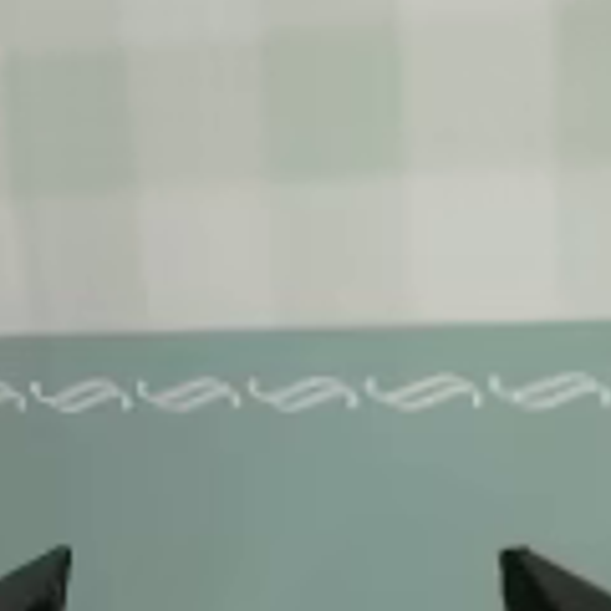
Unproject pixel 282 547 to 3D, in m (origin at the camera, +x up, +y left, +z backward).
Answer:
(-0.074, 0.007, -0.354)

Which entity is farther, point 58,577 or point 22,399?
point 22,399

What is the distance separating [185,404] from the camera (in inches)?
13.88

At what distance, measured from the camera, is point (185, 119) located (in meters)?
0.34

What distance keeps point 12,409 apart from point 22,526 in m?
0.04

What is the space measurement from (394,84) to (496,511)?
12.5 centimetres

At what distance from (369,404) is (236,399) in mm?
40

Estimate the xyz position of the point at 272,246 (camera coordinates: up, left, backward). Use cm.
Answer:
(1.7, 1.0, -33.8)

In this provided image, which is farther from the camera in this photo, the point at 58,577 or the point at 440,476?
the point at 440,476

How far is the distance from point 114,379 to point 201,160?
0.239 ft

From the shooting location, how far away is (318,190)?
1.088ft

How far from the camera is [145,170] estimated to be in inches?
13.44

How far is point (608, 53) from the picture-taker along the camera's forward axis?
1.010 feet

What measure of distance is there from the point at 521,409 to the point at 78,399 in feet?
0.44

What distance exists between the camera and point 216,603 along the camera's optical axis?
0.36 m

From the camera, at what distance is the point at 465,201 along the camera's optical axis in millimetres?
323

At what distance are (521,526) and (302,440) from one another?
0.07 m

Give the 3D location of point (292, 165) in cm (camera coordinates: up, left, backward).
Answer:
(4.0, 0.4, -33.2)

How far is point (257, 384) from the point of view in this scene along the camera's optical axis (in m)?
0.35

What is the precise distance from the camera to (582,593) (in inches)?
6.83

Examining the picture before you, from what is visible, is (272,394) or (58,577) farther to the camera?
(272,394)
